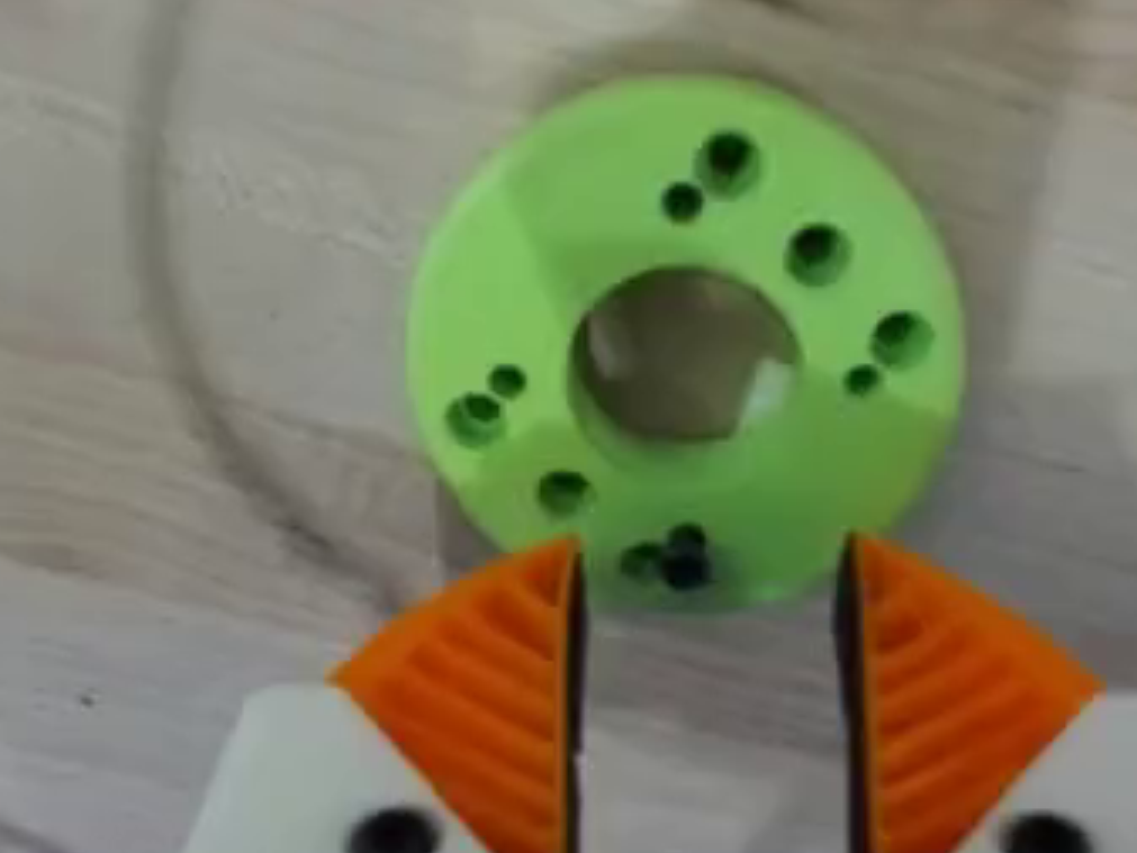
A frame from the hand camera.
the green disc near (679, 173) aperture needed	9cm.
